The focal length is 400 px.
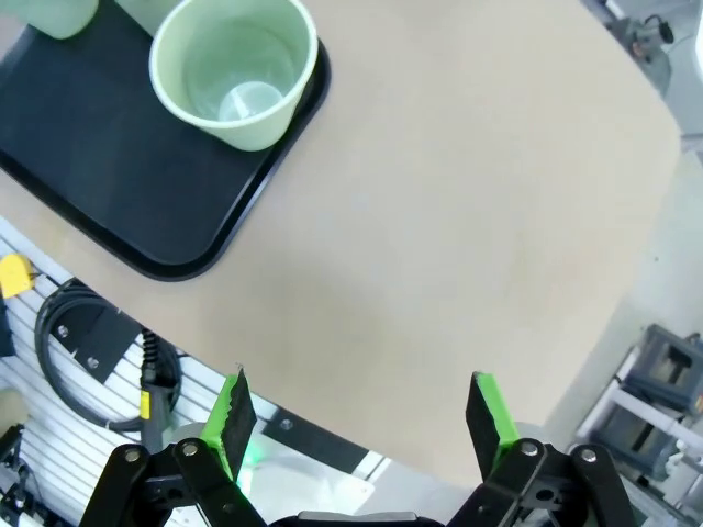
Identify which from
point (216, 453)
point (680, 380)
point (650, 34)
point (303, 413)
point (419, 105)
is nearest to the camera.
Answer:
point (216, 453)

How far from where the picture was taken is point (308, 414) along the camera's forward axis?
382mm

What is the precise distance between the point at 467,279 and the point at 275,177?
0.21m

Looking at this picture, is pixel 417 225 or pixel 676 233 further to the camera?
pixel 676 233

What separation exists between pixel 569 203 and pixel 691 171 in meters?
1.85

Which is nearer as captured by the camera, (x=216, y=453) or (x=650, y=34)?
(x=216, y=453)

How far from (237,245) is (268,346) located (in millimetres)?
98

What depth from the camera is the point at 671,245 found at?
4.950 ft

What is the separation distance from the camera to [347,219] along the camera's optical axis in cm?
35.7

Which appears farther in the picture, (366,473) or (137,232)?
(366,473)

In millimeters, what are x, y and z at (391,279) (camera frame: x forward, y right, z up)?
(374, 34, -3)

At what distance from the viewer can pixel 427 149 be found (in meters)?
0.36

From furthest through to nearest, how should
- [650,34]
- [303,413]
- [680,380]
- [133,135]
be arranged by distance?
[680,380]
[650,34]
[303,413]
[133,135]

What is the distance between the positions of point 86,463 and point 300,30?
0.67m

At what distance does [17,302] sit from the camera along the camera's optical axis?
43.2 cm

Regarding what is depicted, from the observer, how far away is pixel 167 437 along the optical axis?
471 millimetres

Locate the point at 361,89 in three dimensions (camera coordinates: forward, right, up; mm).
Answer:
(339, 6, 171)

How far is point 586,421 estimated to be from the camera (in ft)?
5.13

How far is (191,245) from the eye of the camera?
1.087 feet

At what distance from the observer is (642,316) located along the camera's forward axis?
154.1 cm

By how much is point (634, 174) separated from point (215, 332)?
0.52 m

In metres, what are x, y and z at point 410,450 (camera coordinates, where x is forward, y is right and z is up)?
(0.411, 0.061, -0.193)

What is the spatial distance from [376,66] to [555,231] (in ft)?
0.84
